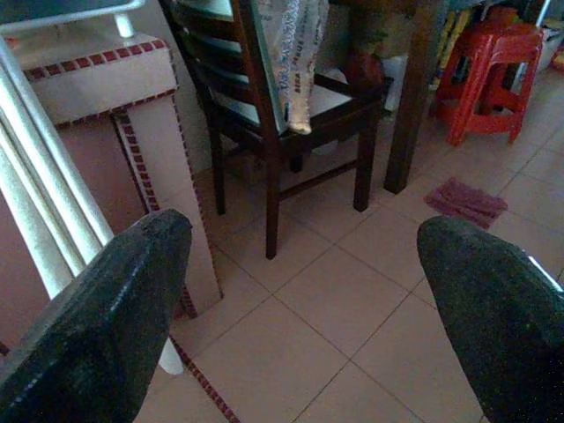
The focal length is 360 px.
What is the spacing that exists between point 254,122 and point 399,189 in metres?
0.686

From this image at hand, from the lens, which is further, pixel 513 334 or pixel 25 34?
pixel 25 34

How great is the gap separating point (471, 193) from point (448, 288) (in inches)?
52.74

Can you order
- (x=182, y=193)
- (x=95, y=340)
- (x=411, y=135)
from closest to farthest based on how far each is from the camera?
(x=95, y=340) < (x=182, y=193) < (x=411, y=135)

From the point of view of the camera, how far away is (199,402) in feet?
2.644

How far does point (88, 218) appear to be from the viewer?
52.0 centimetres

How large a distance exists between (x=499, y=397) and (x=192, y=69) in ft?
3.107

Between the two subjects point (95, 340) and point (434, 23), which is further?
point (434, 23)

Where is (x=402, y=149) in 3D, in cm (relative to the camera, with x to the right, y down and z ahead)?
(41.7, -19.9, 120.3)

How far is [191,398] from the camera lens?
0.814 m

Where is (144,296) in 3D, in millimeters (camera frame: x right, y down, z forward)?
(-26, 17, 69)

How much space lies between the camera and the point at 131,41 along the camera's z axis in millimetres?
541

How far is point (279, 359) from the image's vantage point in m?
0.863

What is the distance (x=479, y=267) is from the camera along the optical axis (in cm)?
7.4

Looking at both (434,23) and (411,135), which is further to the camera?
(411,135)

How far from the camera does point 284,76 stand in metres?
0.817

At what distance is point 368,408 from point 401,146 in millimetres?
809

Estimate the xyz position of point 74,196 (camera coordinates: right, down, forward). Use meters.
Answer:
(-0.292, -0.015, 0.498)

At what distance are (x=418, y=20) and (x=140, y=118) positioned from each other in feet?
2.595

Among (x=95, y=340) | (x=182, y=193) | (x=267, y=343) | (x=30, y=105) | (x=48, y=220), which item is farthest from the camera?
(x=267, y=343)

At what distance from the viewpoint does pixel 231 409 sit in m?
0.791

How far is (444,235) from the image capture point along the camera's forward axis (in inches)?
3.50

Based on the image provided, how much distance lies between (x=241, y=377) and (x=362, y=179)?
68.0 cm
